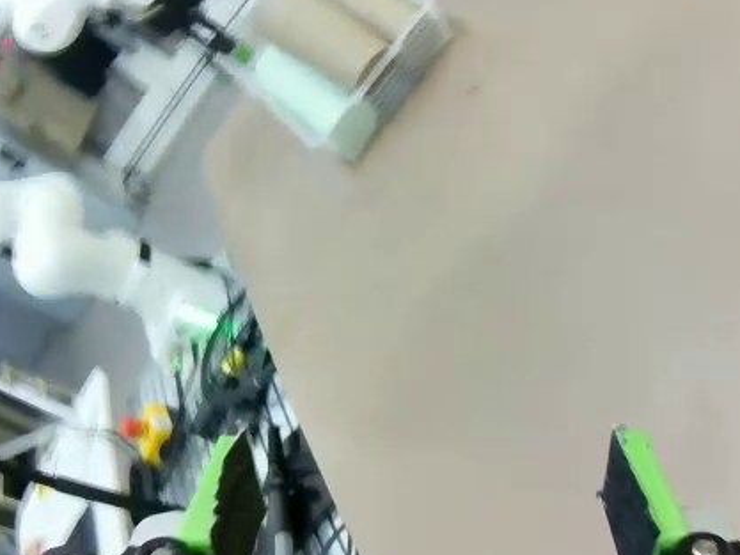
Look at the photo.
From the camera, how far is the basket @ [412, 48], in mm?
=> 690
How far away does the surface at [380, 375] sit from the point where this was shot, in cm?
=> 57.1
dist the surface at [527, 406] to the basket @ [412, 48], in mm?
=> 433
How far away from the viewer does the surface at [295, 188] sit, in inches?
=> 32.6
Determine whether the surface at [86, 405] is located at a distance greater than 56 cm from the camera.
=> Yes.
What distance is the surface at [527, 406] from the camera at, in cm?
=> 44.3
